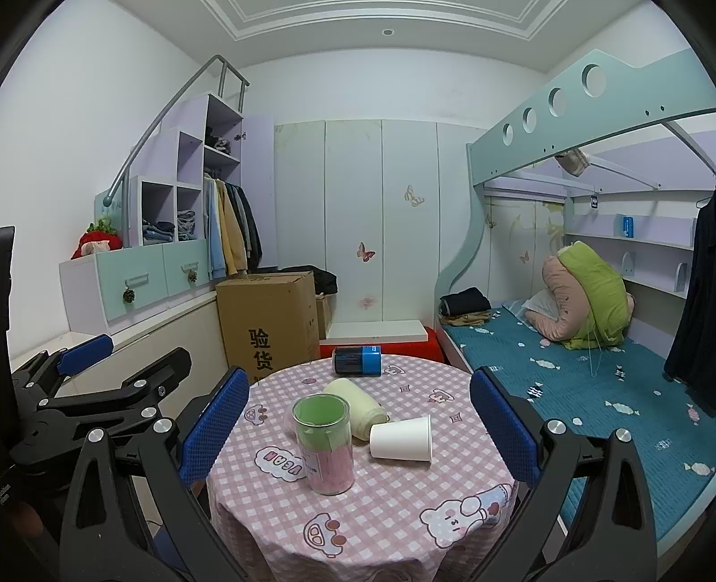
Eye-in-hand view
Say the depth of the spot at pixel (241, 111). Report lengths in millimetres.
1629 millimetres
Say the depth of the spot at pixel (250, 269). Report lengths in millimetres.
1711 millimetres
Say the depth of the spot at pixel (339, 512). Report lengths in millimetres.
264 millimetres
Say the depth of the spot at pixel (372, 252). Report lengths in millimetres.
1873 millimetres
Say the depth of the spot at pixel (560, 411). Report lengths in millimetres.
722 millimetres
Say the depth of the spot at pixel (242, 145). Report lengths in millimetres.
1642 millimetres
